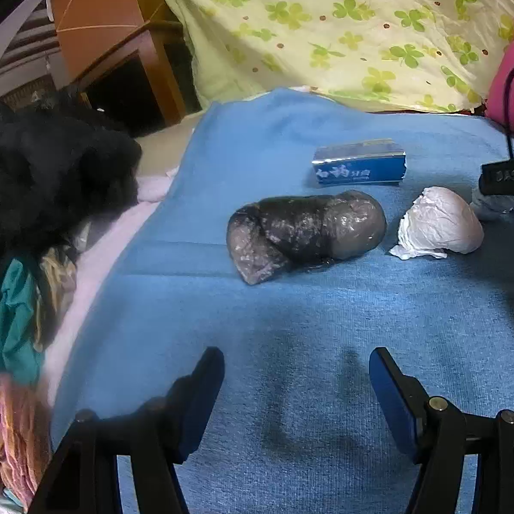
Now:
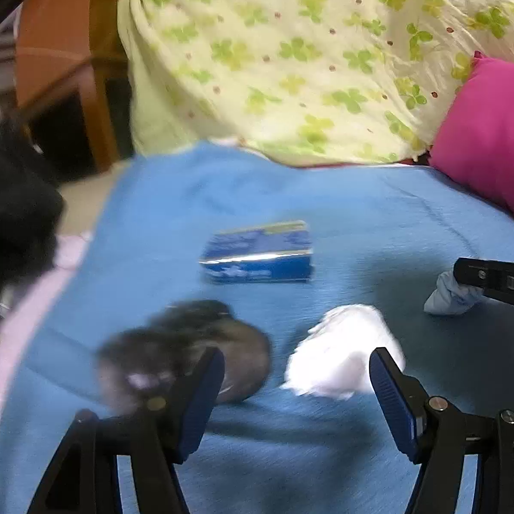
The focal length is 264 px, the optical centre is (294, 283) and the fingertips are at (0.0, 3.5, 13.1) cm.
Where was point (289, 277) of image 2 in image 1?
[384, 179]
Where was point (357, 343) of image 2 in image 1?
[449, 212]
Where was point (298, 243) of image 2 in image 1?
[393, 149]
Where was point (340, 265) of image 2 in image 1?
[423, 176]
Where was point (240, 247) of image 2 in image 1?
[344, 153]
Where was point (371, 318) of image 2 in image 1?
[455, 197]
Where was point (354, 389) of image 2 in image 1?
[450, 249]
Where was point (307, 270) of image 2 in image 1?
[401, 172]
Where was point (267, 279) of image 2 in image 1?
[366, 180]
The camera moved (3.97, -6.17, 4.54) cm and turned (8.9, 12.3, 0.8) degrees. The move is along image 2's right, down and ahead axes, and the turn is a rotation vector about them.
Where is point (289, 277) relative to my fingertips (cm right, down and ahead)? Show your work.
Same point in image 1: (384, 179)
Lens distortion: too large to triangulate
Depth by eye ≈ 21.9 cm
Right of the camera = (x - centre x) · depth / focal length = (289 - 294) · 21.9 / 264 = -0.4 cm
Down from the camera = (y - centre y) · depth / focal length = (277 - 283) · 21.9 / 264 = -0.5 cm
From the fingertips = (right, down, depth) - fingertips = (-0.4, -0.5, 21.9) - (0.0, 3.5, 13.1) = (-0.4, -4.0, 8.8) cm
Between the fingers? no
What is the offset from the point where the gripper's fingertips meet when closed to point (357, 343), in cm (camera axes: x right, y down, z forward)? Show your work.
Same point in image 1: (449, 212)
Lens distortion: too large to triangulate
Depth by eye ≈ 14.1 cm
Right of the camera ≈ 3.5 cm
Down from the camera ≈ 3.3 cm
From the fingertips = (right, down, depth) - fingertips = (3.5, 3.3, 14.1) - (0.0, 3.5, 13.1) = (3.5, -0.2, 1.0) cm
Between the fingers? maybe
